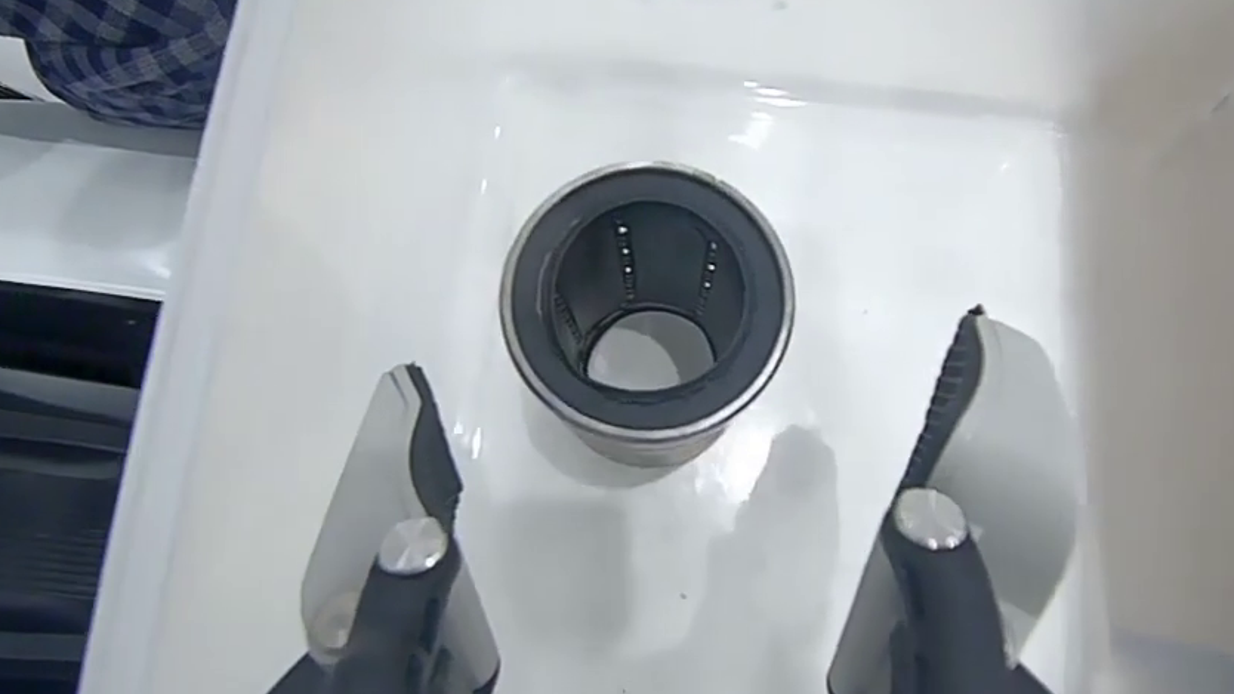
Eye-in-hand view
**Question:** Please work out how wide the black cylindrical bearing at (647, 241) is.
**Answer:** Roughly 5.0cm

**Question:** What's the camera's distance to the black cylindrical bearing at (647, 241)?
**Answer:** Roughly 13.8cm

